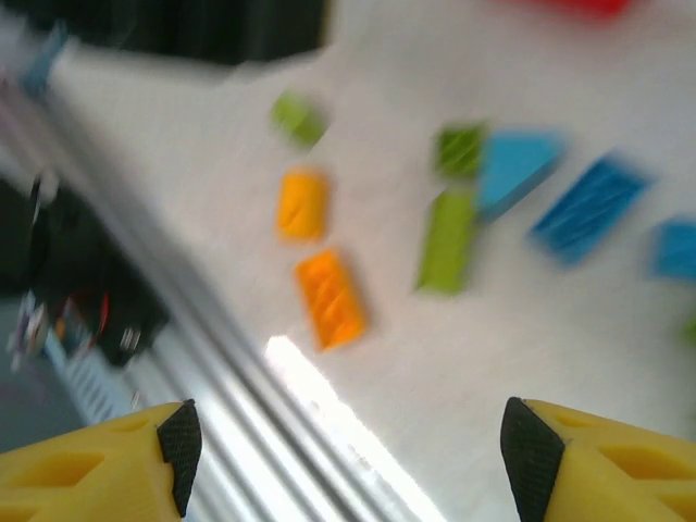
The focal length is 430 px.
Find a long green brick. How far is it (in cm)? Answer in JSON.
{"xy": [446, 241], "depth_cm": 25.8}
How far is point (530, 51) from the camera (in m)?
0.295
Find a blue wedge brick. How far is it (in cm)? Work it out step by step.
Pixel: (513, 165)
Endpoints: (477, 190), (546, 132)
Span in pixels = √((546 − 477)² + (190 − 132)²) = 90 px
Physical span ≈ 5.2 cm
Distance from the camera = focal length × physical span / span in pixels = 430 × 5.2 / 90 = 24.8 cm
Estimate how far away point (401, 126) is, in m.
0.318
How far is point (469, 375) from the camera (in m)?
0.266
